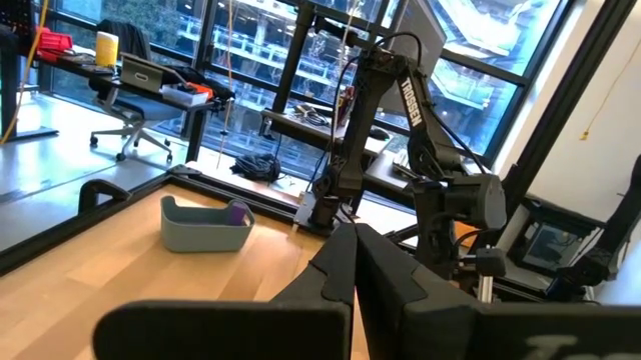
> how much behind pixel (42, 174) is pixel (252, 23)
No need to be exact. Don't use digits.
One hundred eleven centimetres
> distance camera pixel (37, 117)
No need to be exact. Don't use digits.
Two hundred eighty-nine centimetres
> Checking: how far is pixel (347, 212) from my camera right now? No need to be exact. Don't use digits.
Seventy-five centimetres
